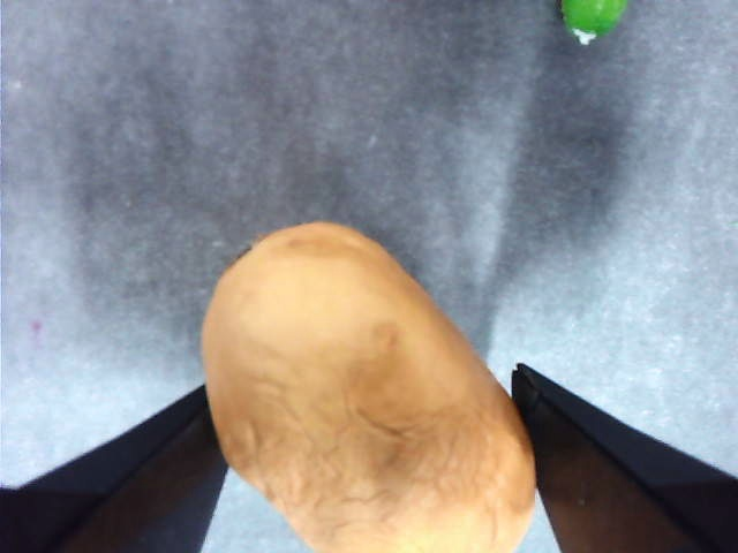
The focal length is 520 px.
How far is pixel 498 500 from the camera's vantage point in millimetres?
94

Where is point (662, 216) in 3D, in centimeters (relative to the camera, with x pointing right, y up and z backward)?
(9.0, 1.9, -16.6)

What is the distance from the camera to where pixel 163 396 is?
142mm

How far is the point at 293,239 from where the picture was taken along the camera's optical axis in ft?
0.318

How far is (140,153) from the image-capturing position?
124 millimetres

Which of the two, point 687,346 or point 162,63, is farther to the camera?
point 687,346

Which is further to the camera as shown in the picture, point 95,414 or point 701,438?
point 701,438

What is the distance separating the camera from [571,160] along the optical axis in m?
0.153

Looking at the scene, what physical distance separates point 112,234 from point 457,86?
95 millimetres

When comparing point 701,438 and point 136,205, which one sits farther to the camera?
point 701,438

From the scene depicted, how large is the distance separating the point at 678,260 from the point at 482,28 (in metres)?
0.100

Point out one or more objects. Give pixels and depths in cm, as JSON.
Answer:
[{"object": "brown potato", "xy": [370, 404], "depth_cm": 9.0}]

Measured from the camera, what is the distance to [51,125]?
0.387ft

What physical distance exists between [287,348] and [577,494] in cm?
6.1

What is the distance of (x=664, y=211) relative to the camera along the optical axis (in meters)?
0.166

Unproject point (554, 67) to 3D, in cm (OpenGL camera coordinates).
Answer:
(4.8, 5.7, -14.3)

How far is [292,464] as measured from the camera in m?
0.090

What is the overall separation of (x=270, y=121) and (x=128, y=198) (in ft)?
0.127
